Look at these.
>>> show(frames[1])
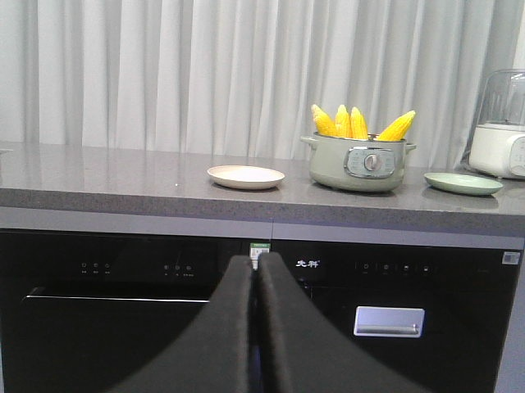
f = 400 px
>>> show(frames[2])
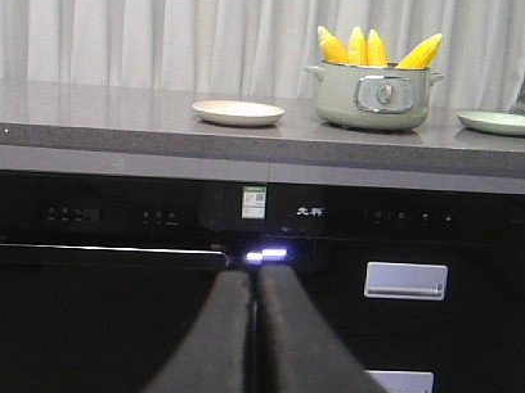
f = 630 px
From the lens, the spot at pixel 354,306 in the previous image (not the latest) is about 0.931 meters away.
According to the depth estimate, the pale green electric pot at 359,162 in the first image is 0.940 meters from the camera.
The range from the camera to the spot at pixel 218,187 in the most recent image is 1.192 meters.
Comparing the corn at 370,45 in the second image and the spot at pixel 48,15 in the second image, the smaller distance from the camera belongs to the corn at 370,45 in the second image.
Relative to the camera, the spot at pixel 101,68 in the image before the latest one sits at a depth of 1.371 meters.
